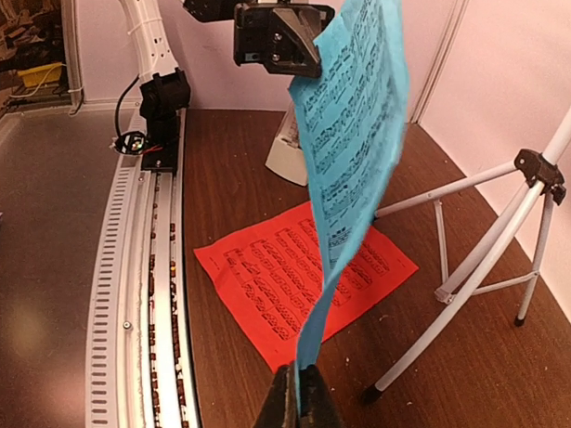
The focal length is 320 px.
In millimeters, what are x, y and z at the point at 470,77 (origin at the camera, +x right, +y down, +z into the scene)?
(523, -386, 728)

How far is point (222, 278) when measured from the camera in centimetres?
41.6

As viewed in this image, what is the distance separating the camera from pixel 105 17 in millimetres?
553

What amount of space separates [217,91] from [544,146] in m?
0.816

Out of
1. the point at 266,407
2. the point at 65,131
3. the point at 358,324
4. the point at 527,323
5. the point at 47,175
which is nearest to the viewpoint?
the point at 266,407

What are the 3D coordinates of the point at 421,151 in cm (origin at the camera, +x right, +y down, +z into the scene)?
(37.0, -16.9, 79.5)

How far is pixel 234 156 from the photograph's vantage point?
618 millimetres

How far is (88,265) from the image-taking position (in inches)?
14.96

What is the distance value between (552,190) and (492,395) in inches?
12.05

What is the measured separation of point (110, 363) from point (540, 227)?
20.97 inches

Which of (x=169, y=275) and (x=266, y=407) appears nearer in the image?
(x=266, y=407)

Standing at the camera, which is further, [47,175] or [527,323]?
[47,175]

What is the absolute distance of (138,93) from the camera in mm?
703

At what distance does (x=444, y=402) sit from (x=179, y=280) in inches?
15.45

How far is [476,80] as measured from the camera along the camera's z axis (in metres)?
0.708

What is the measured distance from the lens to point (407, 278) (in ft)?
1.554

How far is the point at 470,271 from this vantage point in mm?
363

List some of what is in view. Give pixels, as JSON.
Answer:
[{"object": "sheet", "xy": [354, 136]}]
